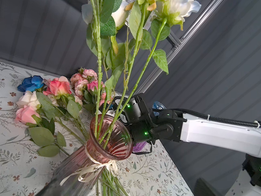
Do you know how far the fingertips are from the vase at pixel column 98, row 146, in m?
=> 0.142 m
